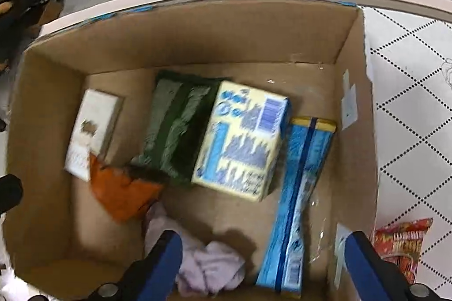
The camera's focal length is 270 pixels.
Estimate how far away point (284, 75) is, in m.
0.27
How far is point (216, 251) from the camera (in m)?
0.23
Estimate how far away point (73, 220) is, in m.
0.28
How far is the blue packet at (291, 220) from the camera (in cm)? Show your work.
True span ≈ 17.0 cm
Endpoints: (277, 291), (313, 118)
Apparent span = sqrt((313 - 277)^2 + (291 - 118)^2) = 177 px
Depth = focal length * true span / apparent span = 270 * 17.0 / 177 = 25.9 cm
